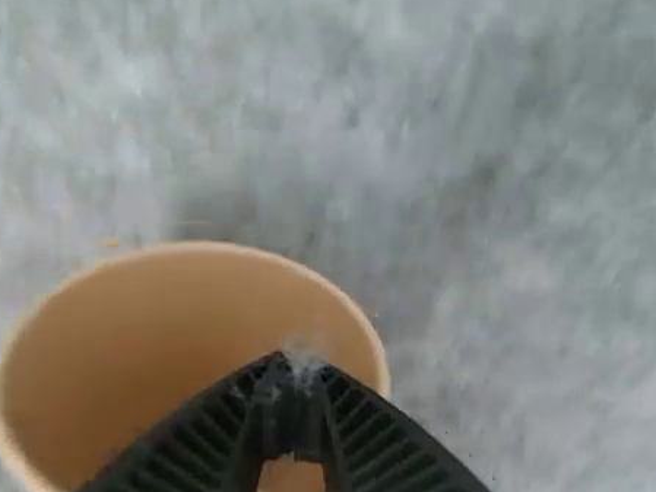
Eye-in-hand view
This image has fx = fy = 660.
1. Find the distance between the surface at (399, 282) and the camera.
roughly 17.1 centimeters
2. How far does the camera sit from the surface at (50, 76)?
roughly 15.6 centimeters
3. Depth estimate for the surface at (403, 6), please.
roughly 14.7 centimeters
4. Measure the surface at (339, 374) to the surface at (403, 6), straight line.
roughly 8.1 centimeters
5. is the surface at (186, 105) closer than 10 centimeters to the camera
no
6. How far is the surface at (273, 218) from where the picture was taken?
roughly 16.5 centimeters
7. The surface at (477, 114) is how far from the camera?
roughly 15.5 centimeters
